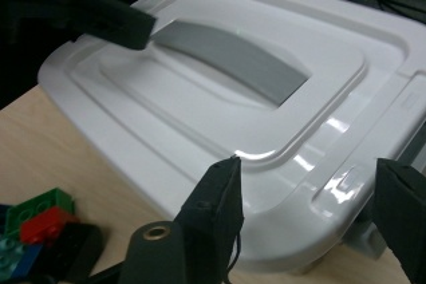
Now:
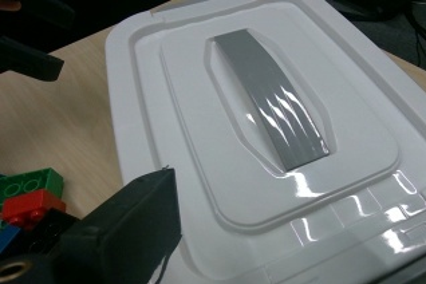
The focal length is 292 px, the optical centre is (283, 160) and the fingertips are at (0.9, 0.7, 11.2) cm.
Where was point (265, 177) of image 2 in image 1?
[266, 116]
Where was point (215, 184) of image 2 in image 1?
[223, 141]
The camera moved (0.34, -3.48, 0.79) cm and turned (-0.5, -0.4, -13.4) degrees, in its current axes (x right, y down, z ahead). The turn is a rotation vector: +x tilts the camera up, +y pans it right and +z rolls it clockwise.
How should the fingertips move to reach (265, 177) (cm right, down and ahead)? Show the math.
Same point in image 1: (266, 116)
Lens distortion: small
With the camera's turn undone = (266, 116) rotated by (0.5, 0.4, 13.4) degrees = (279, 111)
Shift in y = 111 - 177 = -66 px
Pixels from centre = 111 - 160 = -49 px
Depth = (focal length * move down - pixels from centre * move ahead) / shift = (292 * (-3.48) - (-49) * 0.79) / (-66) = (-1016.16 - (-38.71)) / (-66) = -977.45 / (-66) = 14.8 cm
Right of the camera = (x - centre x) * depth / focal length = (265 - 283) * 14.8 / 292 = -0.9 cm
Down from the camera = (y - centre y) * depth / focal length = (177 - 160) * 14.8 / 292 = 0.9 cm
From the fingertips = (right, down, depth) - fingertips = (-0.9, 0.9, 14.8) - (0.9, 0.7, 11.2) = (-1.8, 0.2, 3.6) cm
Between the fingers? no
